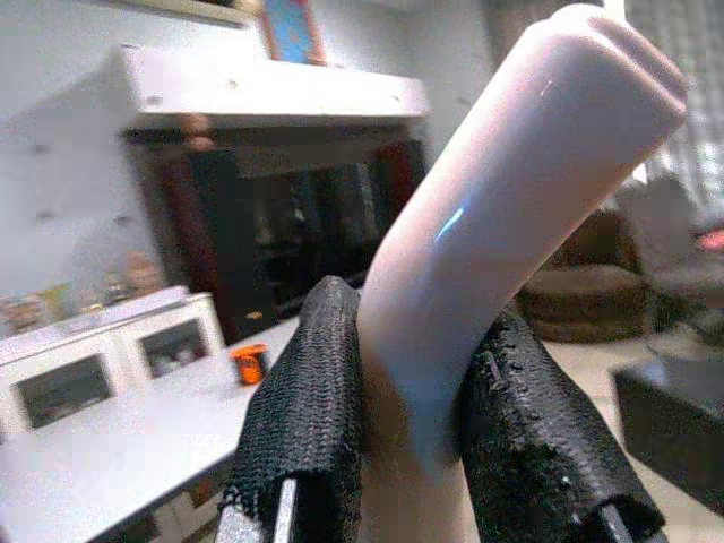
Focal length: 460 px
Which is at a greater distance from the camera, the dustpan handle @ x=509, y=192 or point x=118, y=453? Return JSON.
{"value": "point x=118, y=453"}

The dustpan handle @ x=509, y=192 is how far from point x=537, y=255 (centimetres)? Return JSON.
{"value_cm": 1.3}

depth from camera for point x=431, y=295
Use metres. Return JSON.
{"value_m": 0.069}

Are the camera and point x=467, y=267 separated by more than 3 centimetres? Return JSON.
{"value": true}

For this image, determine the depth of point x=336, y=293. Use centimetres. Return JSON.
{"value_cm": 8.0}

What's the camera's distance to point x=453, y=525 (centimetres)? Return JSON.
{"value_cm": 8.5}

